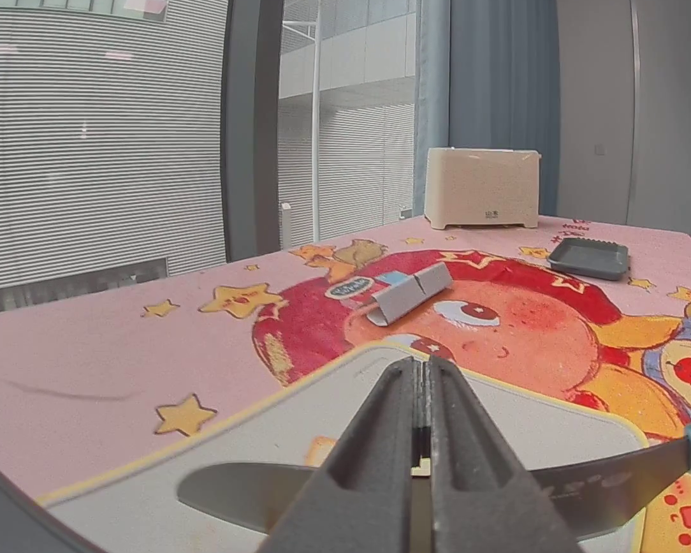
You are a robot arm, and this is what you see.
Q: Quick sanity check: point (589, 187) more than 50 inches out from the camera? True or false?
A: true
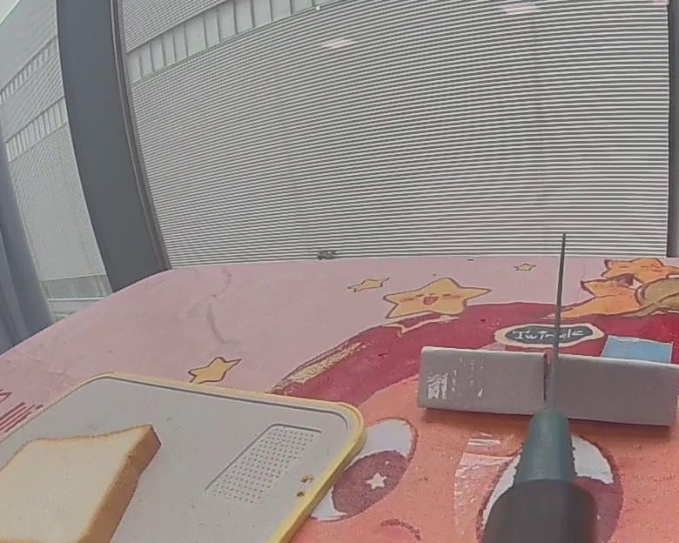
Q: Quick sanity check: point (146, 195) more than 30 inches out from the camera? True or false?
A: true
